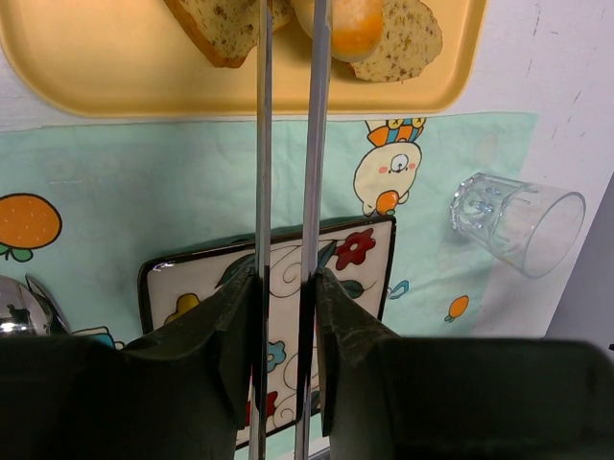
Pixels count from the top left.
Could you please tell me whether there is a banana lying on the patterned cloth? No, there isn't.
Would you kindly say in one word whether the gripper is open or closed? Open
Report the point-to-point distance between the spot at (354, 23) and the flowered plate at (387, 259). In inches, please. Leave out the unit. 8.1
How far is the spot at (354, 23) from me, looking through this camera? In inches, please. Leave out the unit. 7.5
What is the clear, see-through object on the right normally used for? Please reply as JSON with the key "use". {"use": "holding drinks"}
